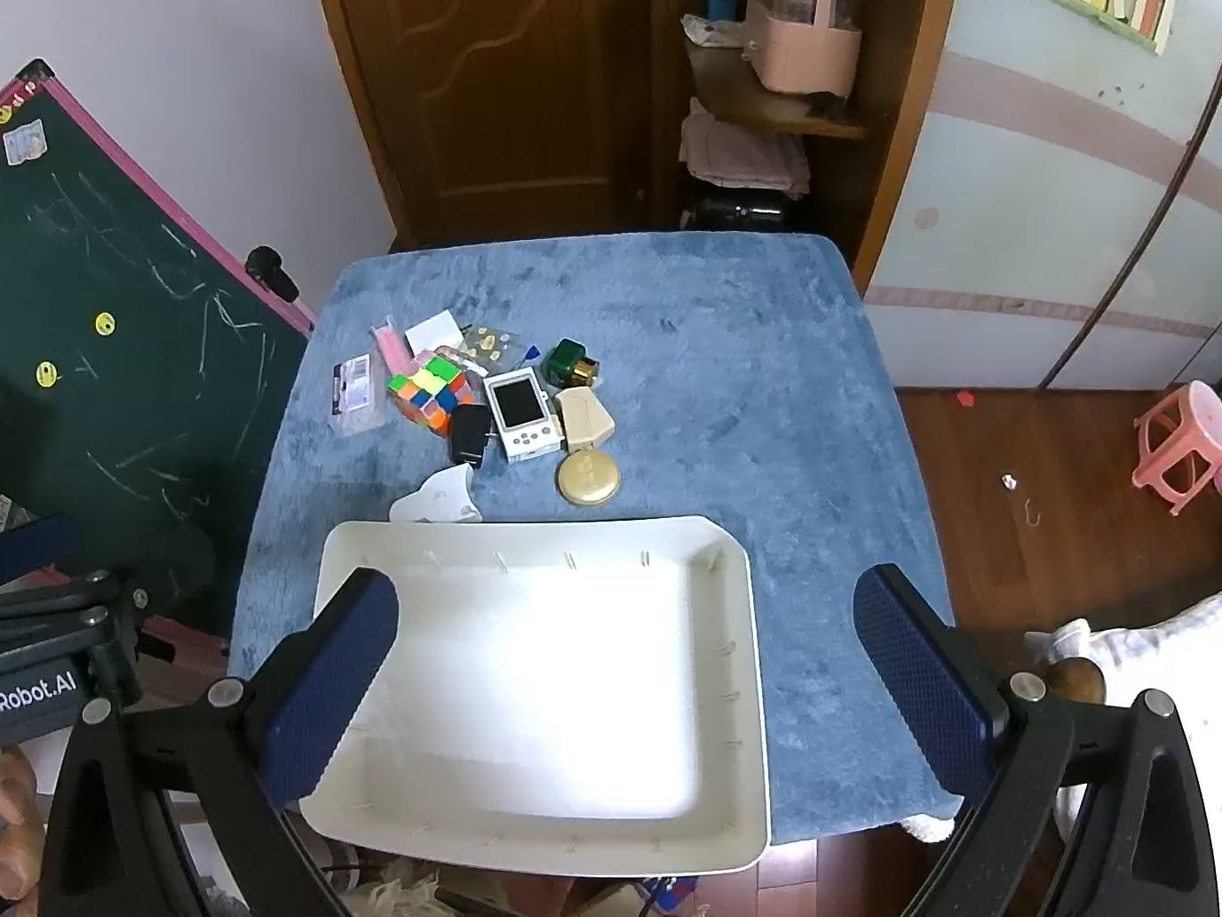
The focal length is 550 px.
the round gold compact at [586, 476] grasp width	5.4 centimetres
